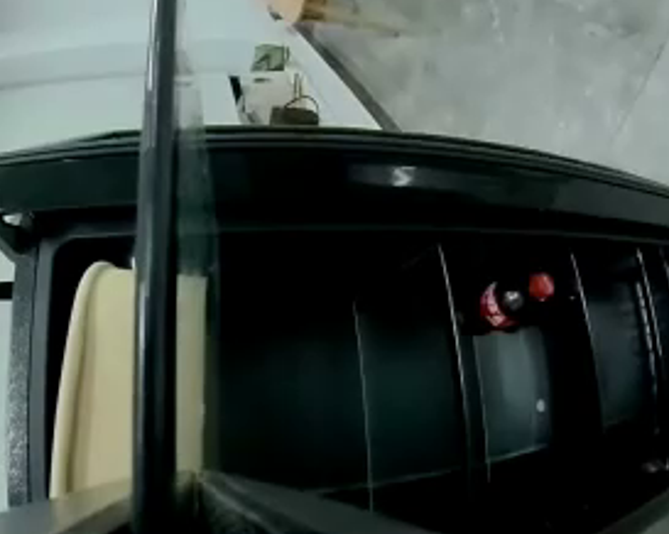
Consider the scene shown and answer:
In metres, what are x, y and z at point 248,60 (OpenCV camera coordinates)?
(-0.493, -1.409, 2.331)

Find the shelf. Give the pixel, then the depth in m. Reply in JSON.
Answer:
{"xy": [285, 356], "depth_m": 0.522}

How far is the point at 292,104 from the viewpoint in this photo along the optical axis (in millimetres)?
1603

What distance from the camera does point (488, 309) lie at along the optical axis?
0.539m

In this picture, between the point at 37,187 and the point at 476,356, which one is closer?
the point at 37,187

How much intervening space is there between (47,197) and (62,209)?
0.094ft

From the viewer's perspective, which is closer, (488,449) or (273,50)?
(488,449)

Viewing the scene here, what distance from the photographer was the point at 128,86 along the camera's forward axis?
193.8 cm

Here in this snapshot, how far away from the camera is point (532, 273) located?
53.2 centimetres

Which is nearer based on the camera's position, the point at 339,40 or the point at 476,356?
the point at 476,356

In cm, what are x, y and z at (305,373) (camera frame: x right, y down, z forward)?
(-3.7, 15.2, 52.8)

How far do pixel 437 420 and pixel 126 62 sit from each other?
101.94 inches

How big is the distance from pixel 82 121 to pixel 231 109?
824 mm

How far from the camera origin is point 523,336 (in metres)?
0.711

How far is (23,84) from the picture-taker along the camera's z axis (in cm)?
176.5

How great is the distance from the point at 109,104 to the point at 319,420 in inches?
82.26

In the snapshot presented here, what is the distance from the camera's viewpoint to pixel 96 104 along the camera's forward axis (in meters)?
1.732

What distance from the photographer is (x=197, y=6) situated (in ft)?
8.375
